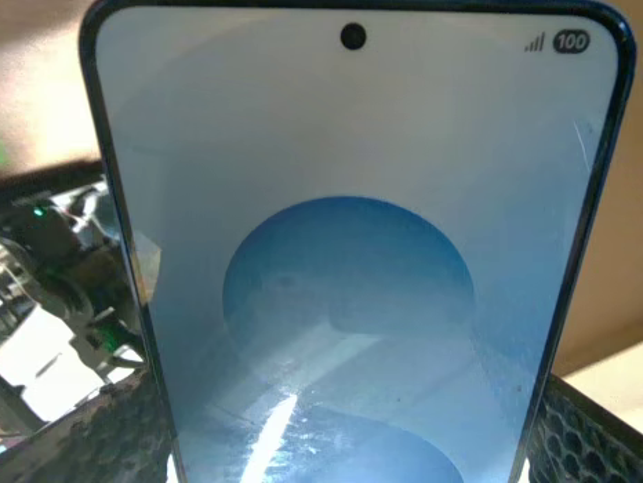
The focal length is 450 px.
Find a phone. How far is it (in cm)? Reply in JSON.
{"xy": [358, 138], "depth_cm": 6.5}
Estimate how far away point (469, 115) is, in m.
0.063
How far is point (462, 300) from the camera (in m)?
0.075
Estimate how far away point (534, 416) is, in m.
0.087
